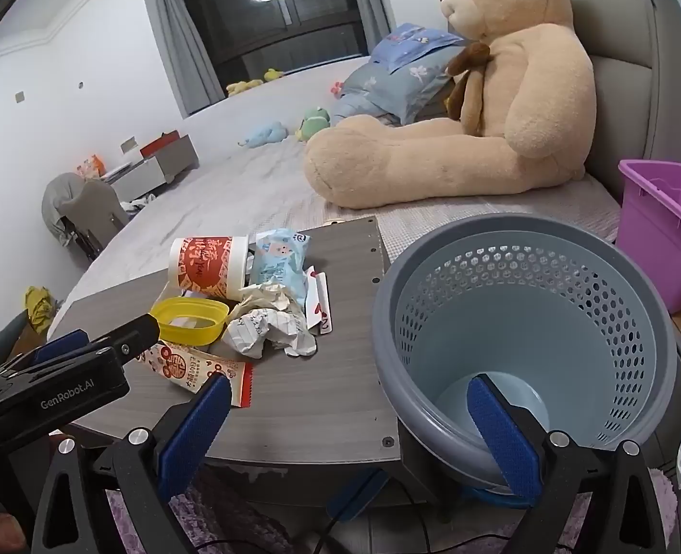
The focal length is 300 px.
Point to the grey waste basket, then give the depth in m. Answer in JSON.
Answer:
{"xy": [527, 336], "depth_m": 0.323}

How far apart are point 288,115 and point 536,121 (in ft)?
5.32

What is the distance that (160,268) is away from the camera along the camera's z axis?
0.71 meters

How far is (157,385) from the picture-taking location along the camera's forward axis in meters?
0.26

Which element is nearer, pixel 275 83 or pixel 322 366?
pixel 322 366

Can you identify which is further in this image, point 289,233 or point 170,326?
point 289,233

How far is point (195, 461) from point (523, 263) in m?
0.34

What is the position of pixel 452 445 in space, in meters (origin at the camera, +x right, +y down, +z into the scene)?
(0.058, 0.087, 0.128)

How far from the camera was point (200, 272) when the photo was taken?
0.26m

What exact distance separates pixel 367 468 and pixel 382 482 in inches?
11.15

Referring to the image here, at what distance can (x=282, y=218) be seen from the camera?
0.72 metres

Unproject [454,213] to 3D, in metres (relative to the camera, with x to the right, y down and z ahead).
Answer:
(0.229, -0.131, 0.557)

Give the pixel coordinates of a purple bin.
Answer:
[672,221]

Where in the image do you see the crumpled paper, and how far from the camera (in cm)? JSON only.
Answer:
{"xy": [268, 322], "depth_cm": 23.8}

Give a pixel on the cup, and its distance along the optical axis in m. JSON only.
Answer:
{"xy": [205, 264], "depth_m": 0.264}

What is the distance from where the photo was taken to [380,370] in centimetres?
18.3

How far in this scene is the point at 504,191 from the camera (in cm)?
52.1

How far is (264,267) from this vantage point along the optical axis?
11.62 inches

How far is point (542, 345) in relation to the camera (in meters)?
0.31

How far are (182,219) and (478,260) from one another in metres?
1.01

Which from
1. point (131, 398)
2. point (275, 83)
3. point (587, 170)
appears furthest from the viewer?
point (275, 83)
